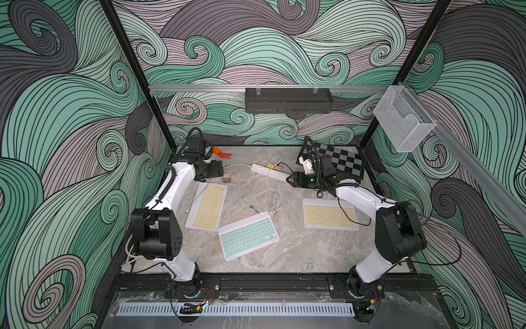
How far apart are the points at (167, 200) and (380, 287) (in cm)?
81.4
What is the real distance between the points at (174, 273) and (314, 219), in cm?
61.7
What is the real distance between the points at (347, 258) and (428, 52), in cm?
89.9
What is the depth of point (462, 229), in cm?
66.7
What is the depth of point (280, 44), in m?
0.839
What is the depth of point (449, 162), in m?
0.711
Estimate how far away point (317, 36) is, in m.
0.819
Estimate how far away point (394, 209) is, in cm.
49.7
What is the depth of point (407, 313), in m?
0.698
